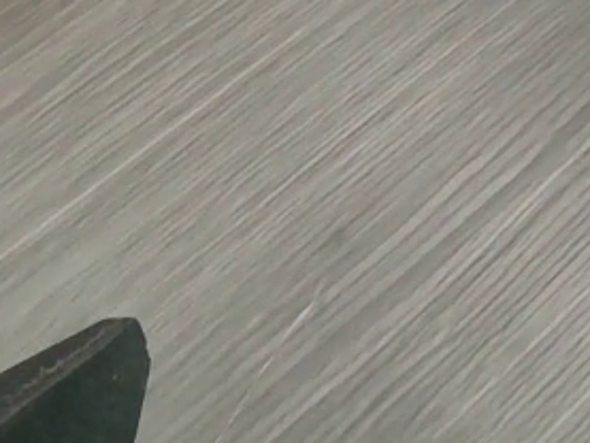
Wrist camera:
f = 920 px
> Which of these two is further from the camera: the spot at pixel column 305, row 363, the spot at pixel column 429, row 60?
The spot at pixel column 429, row 60.
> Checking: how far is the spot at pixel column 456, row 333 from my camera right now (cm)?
Roughly 24.3 cm.
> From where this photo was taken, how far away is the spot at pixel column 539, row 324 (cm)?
Roughly 24.1 cm.
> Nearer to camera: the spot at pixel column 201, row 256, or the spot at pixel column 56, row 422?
The spot at pixel column 56, row 422.
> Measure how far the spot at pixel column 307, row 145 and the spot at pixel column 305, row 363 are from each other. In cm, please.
Roughly 6.7 cm.
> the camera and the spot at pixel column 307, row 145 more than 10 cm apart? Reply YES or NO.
YES.
